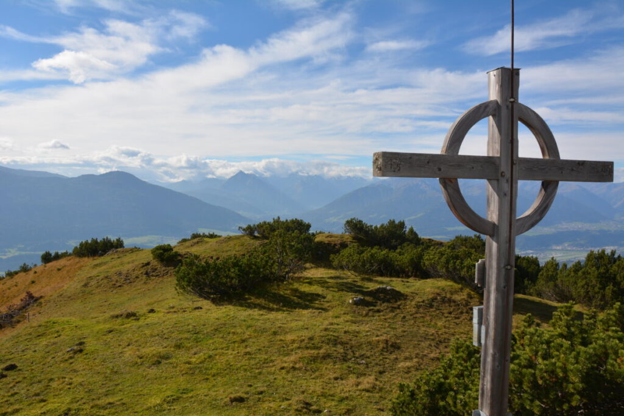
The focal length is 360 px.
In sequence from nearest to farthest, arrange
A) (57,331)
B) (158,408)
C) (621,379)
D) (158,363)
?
(621,379)
(158,408)
(158,363)
(57,331)

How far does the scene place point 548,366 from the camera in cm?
559

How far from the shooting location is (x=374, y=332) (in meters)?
15.4

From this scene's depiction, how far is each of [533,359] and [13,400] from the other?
13.5 metres

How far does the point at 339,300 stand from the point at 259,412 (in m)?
10.9

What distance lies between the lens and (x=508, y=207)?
405 cm

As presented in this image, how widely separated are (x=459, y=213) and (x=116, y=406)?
10.1 m

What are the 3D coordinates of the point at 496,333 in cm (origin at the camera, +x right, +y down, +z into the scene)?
(217, 147, 417)

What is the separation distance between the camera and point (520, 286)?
27656 millimetres

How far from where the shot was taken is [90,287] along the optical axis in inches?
1140

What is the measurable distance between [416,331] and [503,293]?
43.7 ft

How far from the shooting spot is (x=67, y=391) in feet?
34.4

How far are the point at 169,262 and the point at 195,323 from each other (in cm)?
1883

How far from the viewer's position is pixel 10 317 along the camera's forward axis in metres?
24.8

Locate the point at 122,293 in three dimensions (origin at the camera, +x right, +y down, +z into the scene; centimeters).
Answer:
(-1413, 641, 2655)

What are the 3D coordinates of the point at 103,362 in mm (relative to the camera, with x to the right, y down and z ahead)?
(-7343, 5461, 12547)

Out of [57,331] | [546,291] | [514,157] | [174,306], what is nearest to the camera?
[514,157]

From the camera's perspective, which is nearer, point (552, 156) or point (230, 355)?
point (552, 156)

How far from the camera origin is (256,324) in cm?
1540

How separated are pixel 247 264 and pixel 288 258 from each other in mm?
3261

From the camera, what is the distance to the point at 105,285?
29125 mm

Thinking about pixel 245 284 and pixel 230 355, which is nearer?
pixel 230 355

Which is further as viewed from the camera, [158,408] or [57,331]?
[57,331]
